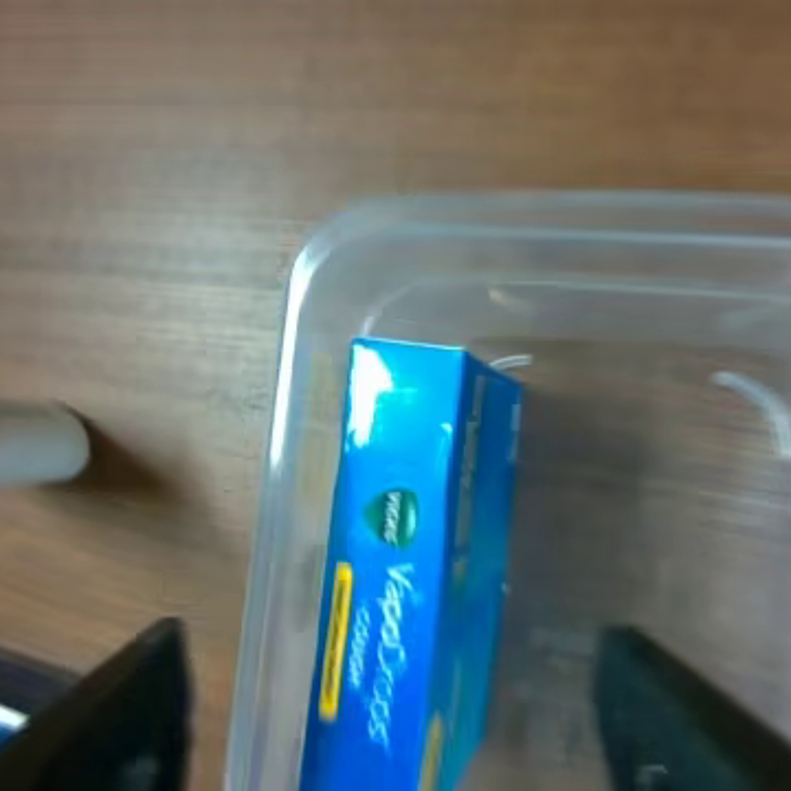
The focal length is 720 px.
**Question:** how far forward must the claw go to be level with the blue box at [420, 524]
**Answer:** 5.0 centimetres

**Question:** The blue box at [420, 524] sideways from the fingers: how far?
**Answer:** 0.2 centimetres to the right

